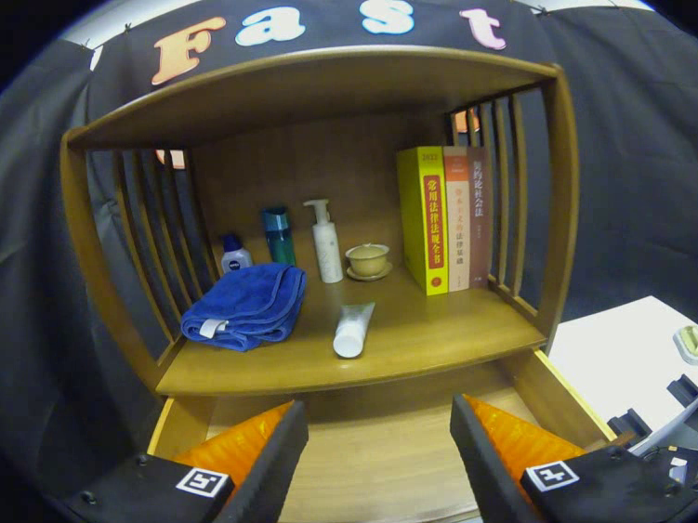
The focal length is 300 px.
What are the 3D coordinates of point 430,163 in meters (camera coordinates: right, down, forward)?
(0.122, -0.175, 0.437)

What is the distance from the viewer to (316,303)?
1.761ft

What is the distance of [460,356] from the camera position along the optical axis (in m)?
0.337

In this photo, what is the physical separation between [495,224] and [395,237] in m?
0.233

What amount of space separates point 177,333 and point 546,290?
1.824 ft

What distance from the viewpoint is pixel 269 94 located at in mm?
329

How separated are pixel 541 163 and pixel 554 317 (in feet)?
2.562

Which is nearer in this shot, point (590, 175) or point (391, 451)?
point (391, 451)

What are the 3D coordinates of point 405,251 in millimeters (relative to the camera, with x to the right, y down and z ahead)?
(119, -26, 637)

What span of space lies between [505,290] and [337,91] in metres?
0.440

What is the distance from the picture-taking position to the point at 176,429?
12.10 inches

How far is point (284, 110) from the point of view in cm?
42.3

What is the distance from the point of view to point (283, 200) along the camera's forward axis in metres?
0.609

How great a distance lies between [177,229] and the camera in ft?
1.611

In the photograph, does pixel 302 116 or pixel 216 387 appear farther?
pixel 302 116

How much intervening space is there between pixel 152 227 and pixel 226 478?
46.5 cm

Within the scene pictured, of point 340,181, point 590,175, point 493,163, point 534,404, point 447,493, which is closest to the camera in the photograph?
point 447,493

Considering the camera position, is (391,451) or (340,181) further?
(340,181)

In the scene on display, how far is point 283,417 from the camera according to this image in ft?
0.396

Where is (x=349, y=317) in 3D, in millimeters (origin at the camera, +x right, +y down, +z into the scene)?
(-1, 90, 424)

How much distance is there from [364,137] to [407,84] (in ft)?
0.779

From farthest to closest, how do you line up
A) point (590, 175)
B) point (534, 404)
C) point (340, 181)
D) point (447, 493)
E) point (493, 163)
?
point (590, 175)
point (340, 181)
point (493, 163)
point (534, 404)
point (447, 493)

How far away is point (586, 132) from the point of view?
0.891 meters
